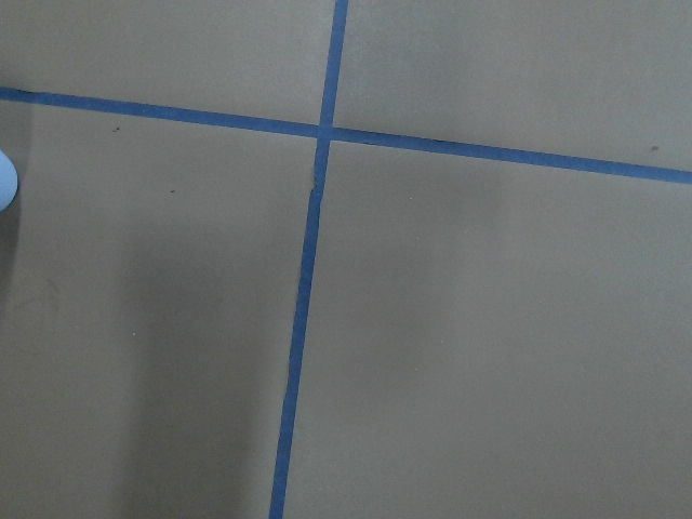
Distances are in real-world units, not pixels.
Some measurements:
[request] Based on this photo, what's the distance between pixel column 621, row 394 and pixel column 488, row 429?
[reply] About 108 mm
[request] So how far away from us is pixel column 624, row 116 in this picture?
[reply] About 400 mm
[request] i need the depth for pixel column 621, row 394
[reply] About 389 mm
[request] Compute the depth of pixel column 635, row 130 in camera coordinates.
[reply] About 400 mm
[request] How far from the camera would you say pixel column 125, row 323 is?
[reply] About 379 mm
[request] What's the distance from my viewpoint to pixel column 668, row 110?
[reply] About 402 mm
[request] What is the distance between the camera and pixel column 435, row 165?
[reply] About 393 mm
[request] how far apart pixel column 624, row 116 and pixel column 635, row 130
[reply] About 14 mm
